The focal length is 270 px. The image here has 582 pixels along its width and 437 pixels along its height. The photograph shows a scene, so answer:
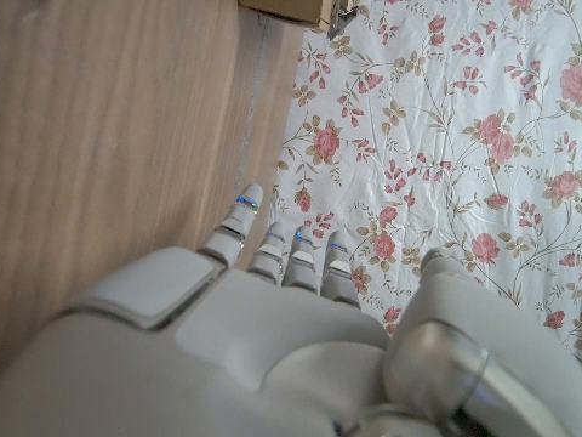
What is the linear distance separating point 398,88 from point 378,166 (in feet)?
0.535

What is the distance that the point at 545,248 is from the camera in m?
0.552

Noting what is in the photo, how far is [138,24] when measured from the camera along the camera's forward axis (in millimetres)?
128

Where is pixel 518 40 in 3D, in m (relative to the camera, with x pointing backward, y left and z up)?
(-0.554, -0.497, 0.358)

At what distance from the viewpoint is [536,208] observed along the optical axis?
1.813 ft

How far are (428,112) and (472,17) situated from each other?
8.22 inches

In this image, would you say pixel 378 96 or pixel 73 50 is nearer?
pixel 73 50

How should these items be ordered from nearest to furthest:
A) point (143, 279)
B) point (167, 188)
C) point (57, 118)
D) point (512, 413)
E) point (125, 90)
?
point (512, 413), point (143, 279), point (57, 118), point (125, 90), point (167, 188)

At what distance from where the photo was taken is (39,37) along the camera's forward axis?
0.296ft

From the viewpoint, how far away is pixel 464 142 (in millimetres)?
566

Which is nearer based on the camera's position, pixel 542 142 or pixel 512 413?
pixel 512 413

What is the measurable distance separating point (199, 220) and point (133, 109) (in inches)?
4.32

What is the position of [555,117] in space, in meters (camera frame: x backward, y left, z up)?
(-0.546, -0.584, 0.206)

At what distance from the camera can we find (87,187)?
0.385 feet

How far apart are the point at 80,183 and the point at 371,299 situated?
566 millimetres

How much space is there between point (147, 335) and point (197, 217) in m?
0.177

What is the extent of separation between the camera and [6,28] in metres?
0.082

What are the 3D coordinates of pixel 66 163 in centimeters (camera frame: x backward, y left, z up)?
(-10.6, 8.0, 1.8)

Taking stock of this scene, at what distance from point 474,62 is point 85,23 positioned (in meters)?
0.706

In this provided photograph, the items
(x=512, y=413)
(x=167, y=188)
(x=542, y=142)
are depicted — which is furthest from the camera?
(x=542, y=142)

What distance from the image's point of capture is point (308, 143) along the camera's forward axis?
23.22 inches

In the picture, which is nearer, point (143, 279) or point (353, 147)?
point (143, 279)

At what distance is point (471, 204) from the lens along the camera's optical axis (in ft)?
1.858
